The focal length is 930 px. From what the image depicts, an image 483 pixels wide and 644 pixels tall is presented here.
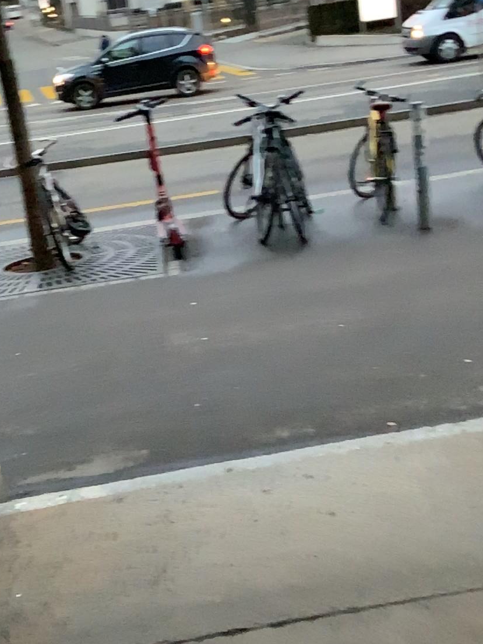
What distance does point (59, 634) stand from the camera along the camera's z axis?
2.36m

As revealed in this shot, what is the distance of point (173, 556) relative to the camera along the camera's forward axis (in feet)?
8.72

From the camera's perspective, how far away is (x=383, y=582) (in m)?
2.37

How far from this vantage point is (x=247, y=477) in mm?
3051

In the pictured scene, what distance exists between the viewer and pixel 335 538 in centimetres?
261

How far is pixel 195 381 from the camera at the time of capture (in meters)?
4.54

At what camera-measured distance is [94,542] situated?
110 inches

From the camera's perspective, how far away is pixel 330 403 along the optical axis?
4.07 metres

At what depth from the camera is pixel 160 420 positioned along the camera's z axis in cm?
413
